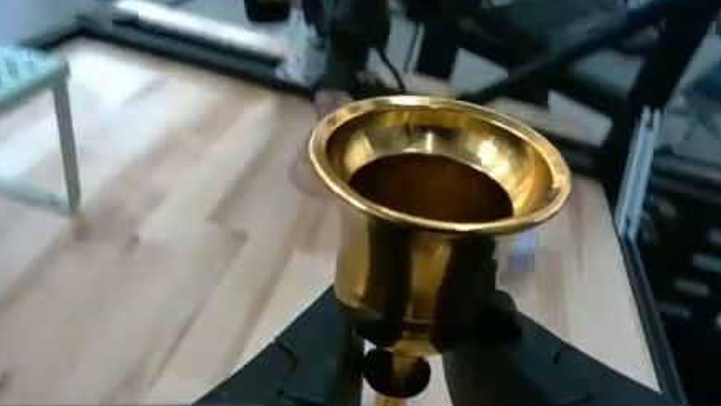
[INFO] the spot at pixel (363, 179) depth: 9 centimetres.
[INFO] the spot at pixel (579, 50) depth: 63 centimetres.
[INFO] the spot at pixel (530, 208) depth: 8 centimetres.
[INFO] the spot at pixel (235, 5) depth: 326 centimetres.
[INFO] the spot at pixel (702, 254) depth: 71 centimetres.
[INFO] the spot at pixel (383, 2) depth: 46 centimetres.
